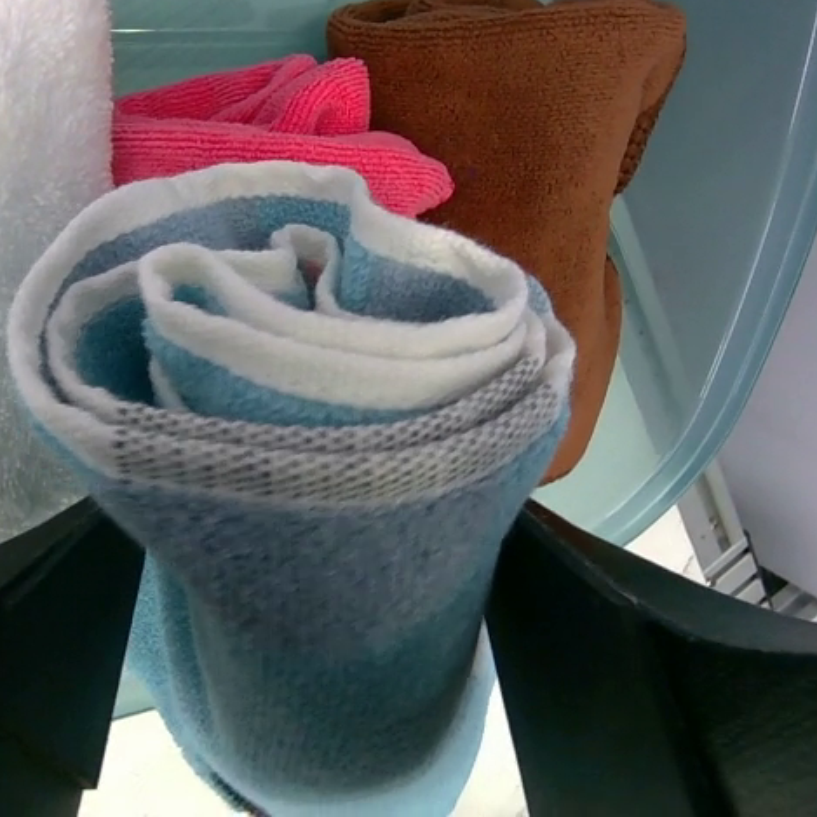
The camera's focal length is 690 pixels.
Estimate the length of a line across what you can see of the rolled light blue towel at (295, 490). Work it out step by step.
Real size ≈ 6.0 cm
Edge pixels: (32, 419), (501, 547)
Size in the image = √((501 − 32)² + (547 − 419)²) = 486 px
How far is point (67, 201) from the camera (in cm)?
12.9
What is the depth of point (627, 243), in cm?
31.5
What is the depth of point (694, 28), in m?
0.20
